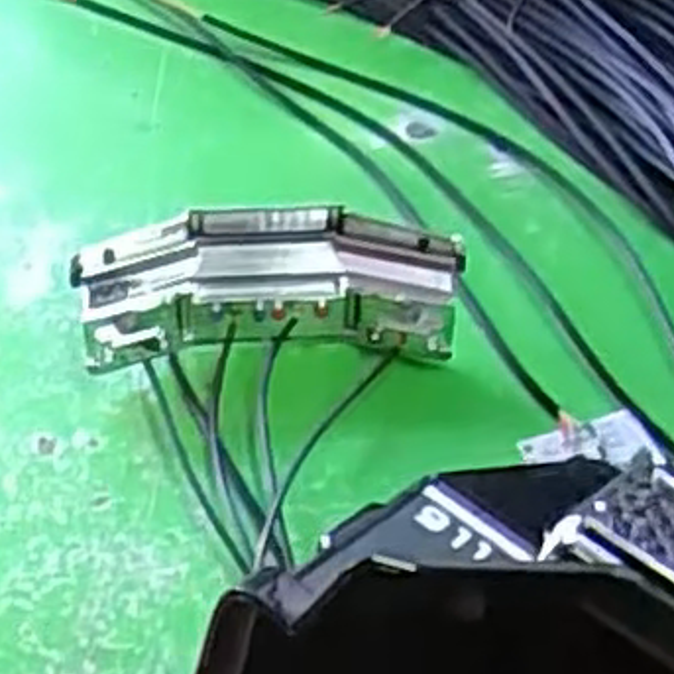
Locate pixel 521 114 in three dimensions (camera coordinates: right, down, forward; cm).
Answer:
(5.8, -7.0, 40.7)

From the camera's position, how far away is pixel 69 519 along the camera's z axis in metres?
0.31

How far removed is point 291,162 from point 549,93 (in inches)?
3.39

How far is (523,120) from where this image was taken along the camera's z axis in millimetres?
406

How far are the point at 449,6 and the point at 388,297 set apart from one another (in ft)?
0.45

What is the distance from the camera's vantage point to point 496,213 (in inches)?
14.79

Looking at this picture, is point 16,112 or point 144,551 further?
point 16,112

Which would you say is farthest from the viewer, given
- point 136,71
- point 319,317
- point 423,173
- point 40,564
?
point 136,71

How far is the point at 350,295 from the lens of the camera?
1.119ft

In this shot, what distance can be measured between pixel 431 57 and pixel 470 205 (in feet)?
0.22

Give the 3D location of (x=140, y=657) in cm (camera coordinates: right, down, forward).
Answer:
(-4.4, 7.2, 29.1)

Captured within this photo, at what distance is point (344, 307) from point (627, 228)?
0.09m

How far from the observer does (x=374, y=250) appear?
34.2 cm

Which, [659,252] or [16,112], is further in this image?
[16,112]

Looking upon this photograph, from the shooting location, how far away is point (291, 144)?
0.40 meters

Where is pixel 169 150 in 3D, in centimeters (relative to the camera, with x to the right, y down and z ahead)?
(-5.2, -5.9, 40.1)

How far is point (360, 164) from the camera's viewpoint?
39.4 cm

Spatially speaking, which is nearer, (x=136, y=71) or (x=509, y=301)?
(x=509, y=301)

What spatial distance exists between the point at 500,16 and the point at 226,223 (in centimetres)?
14.4

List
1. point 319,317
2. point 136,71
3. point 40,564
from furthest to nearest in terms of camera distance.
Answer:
point 136,71 → point 319,317 → point 40,564

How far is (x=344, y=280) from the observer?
0.34m

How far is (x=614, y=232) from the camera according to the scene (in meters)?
0.37

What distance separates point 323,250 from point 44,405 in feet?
0.28
